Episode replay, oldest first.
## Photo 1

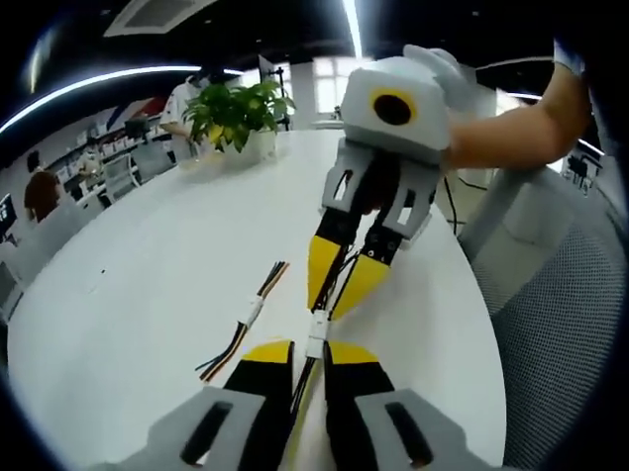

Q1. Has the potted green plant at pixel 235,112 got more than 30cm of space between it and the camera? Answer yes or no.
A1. Yes

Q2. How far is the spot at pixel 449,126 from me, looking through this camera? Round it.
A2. 10cm

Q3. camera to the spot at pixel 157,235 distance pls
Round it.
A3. 33cm

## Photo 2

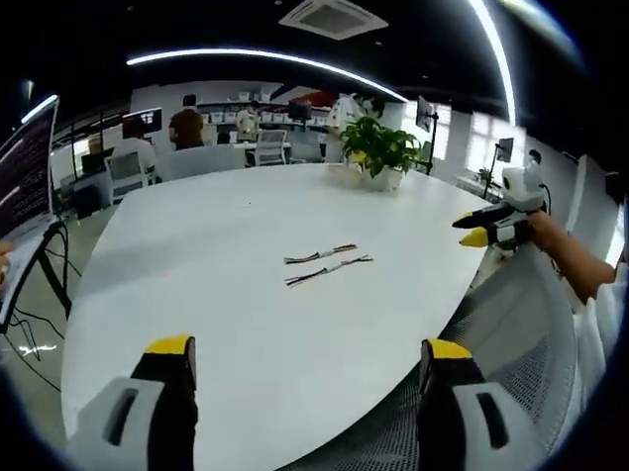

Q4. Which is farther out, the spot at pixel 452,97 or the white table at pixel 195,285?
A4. The spot at pixel 452,97

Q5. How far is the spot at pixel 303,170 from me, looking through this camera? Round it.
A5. 115cm

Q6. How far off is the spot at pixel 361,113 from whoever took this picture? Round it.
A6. 163cm

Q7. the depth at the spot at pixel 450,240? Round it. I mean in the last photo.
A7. 52cm

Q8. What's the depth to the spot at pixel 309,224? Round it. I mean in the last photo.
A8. 52cm

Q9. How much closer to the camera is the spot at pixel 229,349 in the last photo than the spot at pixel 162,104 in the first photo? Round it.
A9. 315cm

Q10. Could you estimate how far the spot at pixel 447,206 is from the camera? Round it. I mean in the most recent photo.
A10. 85cm

